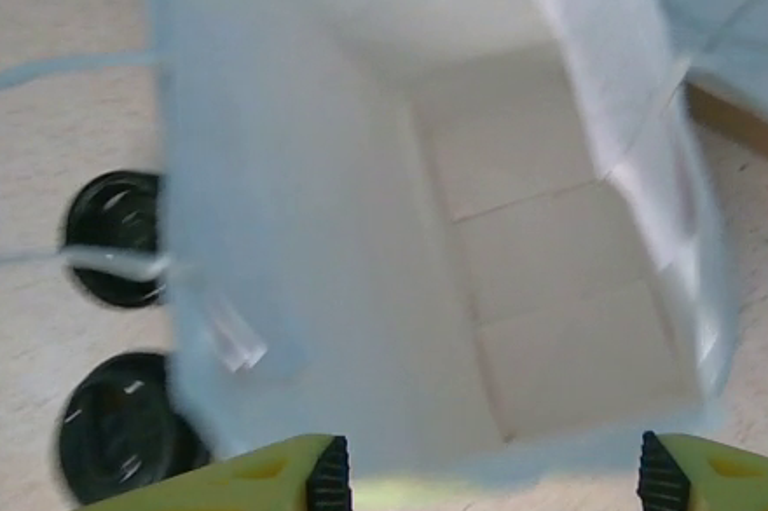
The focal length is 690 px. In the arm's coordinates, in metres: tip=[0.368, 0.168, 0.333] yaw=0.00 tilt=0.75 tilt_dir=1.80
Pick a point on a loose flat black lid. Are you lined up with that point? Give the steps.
Loose flat black lid: pixel (116, 239)
Going straight down, the gripper lands at: (606, 414)
Gap right in the image ≈ -0.314 m
Gap up in the image ≈ 0.112 m
Image right, in the arm's axes = (cos(yaw), sin(yaw)) = (cos(0.00), sin(0.00)) = (1.000, 0.000)
Image up, in the arm's axes = (-sin(yaw), cos(yaw)) = (0.000, 1.000)
Move = gap right × image right + gap up × image up = -0.314 × (1.000, 0.000) + 0.112 × (0.000, 1.000) = (-0.314, 0.112) m
New position = tip + move = (0.368, 0.168) + (-0.314, 0.112) = (0.054, 0.280) m
Length of the move = √((-0.314)² + 0.112²) = 0.333 m
Lined up (within 0.02 m)? 0.333 ≥ 0.02, so no
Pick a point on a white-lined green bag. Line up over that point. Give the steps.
White-lined green bag: pixel (444, 136)
Going straight down, the gripper lands at: (606, 414)
Gap right in the image ≈ -0.098 m
Gap up in the image ≈ 0.180 m
Image right, in the arm's axes = (cos(yaw), sin(yaw)) = (cos(0.00), sin(0.00)) = (1.000, 0.000)
Image up, in the arm's axes = (-sin(yaw), cos(yaw)) = (0.000, 1.000)
Move = gap right × image right + gap up × image up = -0.098 × (1.000, 0.000) + 0.180 × (0.000, 1.000) = (-0.098, 0.180) m
New position = tip + move = (0.368, 0.168) + (-0.098, 0.180) = (0.270, 0.348) m
Length of the move = √((-0.098)² + 0.180²) = 0.205 m
Lined up already (within 0.02 m)? 0.205 ≥ 0.02, so no
